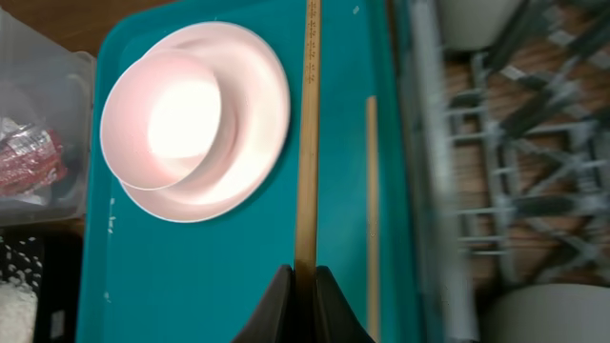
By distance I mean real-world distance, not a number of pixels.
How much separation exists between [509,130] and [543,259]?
9.2cm

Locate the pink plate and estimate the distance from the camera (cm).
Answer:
(260, 113), 28.1 cm

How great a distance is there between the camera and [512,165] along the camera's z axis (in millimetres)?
219

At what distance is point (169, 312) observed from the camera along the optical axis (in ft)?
0.924

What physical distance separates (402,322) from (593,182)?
15.9 centimetres

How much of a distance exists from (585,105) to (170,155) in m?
0.338

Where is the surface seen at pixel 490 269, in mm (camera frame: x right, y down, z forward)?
(131, 69, 214)

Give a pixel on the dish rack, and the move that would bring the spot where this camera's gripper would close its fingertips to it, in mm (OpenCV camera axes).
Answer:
(496,143), offset (142, -54, 129)

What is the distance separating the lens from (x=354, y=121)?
26.1 cm

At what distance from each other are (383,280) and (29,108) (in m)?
0.345

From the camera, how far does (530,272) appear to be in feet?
0.682

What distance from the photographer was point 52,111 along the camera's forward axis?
30.4 cm

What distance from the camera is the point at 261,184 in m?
0.276

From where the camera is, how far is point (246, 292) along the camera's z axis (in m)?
0.264

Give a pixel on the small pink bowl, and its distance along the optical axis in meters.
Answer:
[162, 120], 0.306 meters

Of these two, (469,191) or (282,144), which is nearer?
(469,191)

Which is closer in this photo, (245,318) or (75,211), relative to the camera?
(245,318)

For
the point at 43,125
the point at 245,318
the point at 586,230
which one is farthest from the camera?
the point at 43,125

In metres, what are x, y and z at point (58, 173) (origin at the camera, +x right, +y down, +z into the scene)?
(-0.246, 0.004, 0.309)

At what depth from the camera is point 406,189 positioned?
23.2cm

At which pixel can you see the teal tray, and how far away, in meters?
(191,276), 0.282 meters
